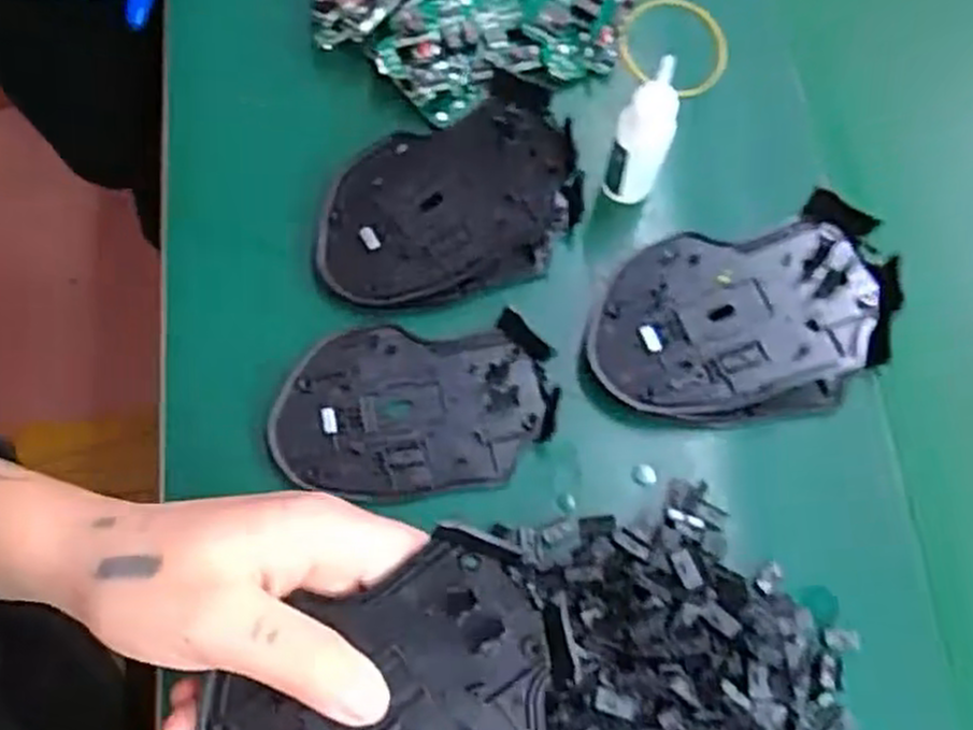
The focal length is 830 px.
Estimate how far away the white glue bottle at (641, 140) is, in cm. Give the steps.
Endpoints: (664, 56), (626, 206)
True size ≈ 6.2 cm
Apparent size = sqrt((664 - 626)^2 + (206 - 56)^2) = 155 px
Distance from the camera = focal length * true size / apparent size = 830 * 6.2 / 155 = 33.2 cm
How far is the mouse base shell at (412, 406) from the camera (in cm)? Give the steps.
Endpoints: (264, 429), (559, 393)
True size ≈ 12.1 cm
Apparent size = sqrt((559 - 264)^2 + (429 - 393)^2) = 297 px
Distance from the camera = focal length * true size / apparent size = 830 * 12.1 / 297 = 33.8 cm
